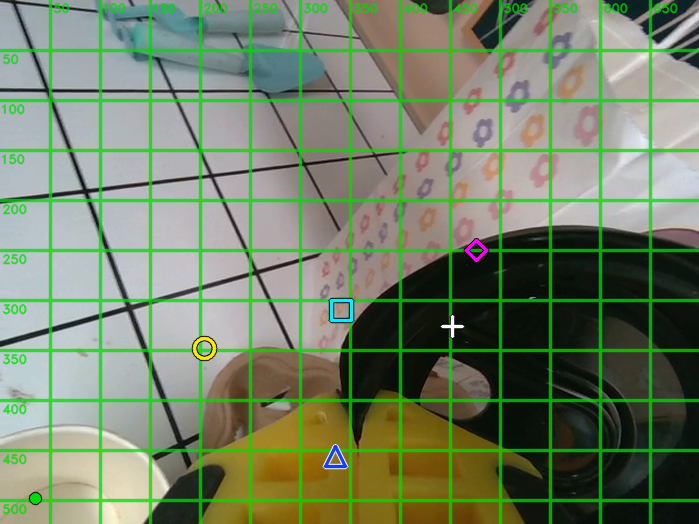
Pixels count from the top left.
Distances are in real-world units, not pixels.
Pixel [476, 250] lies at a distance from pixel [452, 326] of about 22 millimetres.
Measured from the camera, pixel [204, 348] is 310 millimetres away.
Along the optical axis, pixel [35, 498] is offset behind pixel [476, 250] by 151 millimetres.
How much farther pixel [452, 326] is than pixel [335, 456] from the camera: 28 millimetres.
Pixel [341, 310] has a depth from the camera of 322 millimetres.
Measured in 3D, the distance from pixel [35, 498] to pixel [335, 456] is 253 millimetres.
